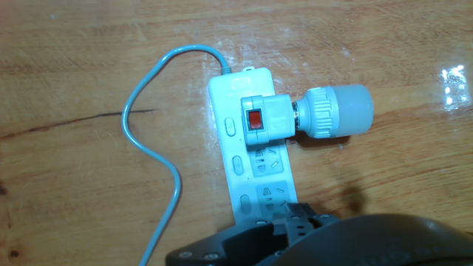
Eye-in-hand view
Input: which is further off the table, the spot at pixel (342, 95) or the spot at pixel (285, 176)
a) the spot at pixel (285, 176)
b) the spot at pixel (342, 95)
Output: b
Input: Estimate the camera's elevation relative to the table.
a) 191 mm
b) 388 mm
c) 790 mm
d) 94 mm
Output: b
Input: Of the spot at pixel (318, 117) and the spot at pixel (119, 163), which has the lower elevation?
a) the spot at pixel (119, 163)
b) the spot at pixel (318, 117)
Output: a
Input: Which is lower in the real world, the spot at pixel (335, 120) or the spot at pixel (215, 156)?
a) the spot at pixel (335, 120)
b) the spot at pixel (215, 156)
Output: b
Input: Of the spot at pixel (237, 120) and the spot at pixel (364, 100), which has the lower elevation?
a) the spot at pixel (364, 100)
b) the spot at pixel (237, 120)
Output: b
